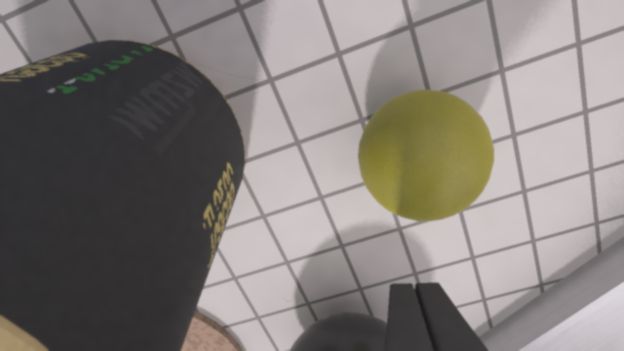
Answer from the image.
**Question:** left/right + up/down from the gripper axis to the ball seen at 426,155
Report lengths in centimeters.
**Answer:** 0.0 centimetres to the right / 4.3 centimetres up

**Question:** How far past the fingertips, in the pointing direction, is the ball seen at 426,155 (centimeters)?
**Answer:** roughly 0.5 centimetres

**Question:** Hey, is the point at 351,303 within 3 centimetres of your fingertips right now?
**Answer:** no

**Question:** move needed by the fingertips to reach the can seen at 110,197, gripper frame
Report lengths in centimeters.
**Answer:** 6.2 centimetres to the left / 5.2 centimetres up / 3.5 centimetres back

